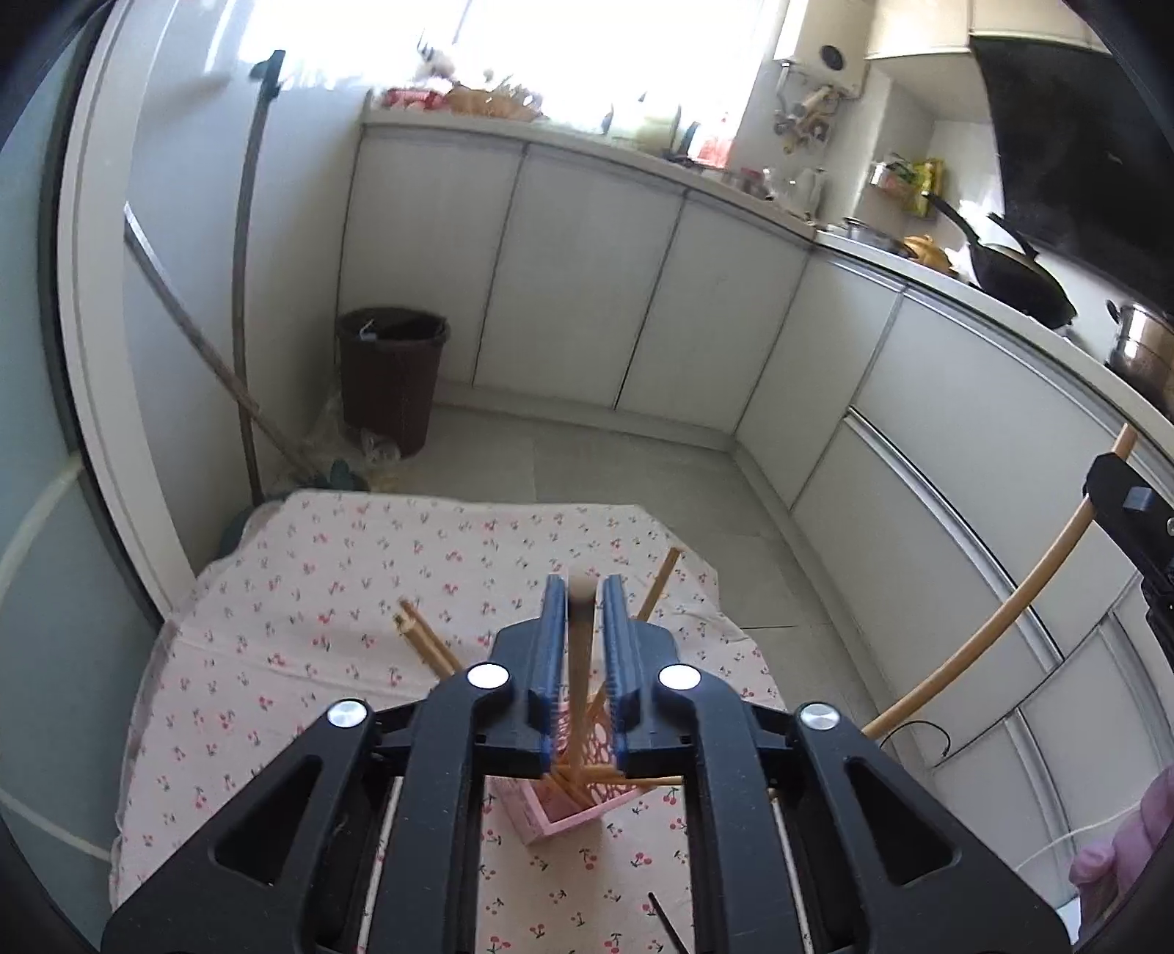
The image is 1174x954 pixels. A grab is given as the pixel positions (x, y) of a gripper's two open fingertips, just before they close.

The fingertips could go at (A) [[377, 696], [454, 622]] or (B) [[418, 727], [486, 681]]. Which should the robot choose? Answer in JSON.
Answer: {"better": "A", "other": "misses"}

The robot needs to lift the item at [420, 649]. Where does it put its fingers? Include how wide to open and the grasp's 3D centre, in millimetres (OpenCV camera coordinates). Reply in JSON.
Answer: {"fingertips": [[394, 683], [441, 636]], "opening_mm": 35, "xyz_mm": [-78, 83, 189]}

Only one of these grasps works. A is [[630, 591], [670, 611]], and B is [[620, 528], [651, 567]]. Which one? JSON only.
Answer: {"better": "A", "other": "misses"}

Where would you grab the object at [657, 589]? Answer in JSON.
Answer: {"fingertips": [[634, 583], [673, 600]]}

